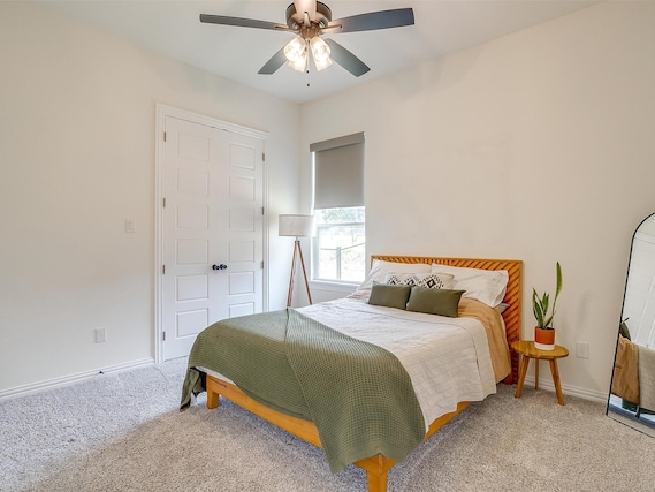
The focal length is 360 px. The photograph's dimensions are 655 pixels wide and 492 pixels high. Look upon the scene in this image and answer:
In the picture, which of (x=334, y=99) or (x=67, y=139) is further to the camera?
(x=334, y=99)

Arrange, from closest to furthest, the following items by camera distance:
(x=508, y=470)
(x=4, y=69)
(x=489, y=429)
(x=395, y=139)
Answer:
(x=508, y=470)
(x=489, y=429)
(x=4, y=69)
(x=395, y=139)

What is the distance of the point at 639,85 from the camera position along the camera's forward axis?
247 centimetres

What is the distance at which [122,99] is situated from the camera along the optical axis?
10.5 ft

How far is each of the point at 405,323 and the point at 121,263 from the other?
2.51 meters

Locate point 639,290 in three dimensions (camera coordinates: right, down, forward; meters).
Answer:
(2.12, 0.30, 2.39)

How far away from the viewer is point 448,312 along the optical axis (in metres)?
2.60

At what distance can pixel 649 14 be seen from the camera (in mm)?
2420

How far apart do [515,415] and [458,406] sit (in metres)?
0.53

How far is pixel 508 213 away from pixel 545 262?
1.62 feet

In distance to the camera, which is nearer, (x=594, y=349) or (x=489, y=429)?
(x=489, y=429)

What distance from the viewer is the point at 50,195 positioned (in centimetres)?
281

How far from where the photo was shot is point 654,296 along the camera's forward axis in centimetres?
231

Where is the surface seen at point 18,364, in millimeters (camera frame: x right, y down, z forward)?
(-2305, 886, 2701)

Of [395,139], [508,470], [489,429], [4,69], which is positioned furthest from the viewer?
[395,139]

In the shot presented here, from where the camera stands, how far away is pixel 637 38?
2.47 metres

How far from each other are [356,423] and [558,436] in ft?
4.70

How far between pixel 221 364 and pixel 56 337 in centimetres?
159

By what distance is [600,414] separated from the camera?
2393 millimetres

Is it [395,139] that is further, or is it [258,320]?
[395,139]

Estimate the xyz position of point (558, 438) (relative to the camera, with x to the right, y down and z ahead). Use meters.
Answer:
(1.36, 1.13, 2.08)

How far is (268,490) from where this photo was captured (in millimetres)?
1667

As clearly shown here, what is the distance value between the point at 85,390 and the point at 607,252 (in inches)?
161
